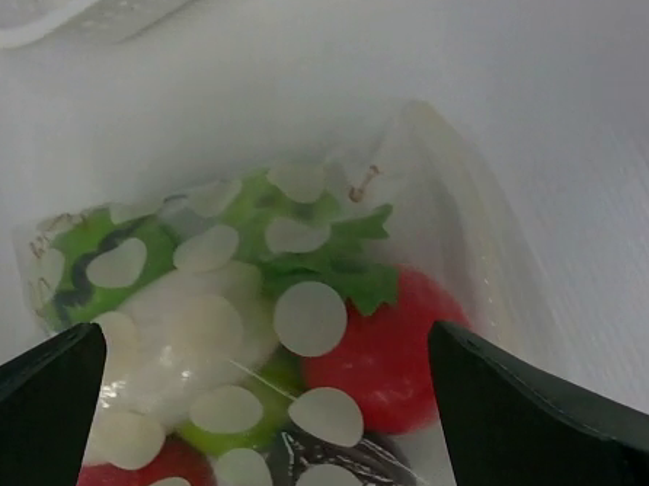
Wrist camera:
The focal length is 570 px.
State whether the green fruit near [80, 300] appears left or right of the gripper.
left
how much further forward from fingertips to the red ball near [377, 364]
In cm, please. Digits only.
3.5
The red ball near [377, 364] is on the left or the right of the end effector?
right
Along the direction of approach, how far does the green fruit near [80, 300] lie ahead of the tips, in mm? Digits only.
65
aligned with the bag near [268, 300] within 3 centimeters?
no
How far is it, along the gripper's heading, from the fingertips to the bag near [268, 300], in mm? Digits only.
51
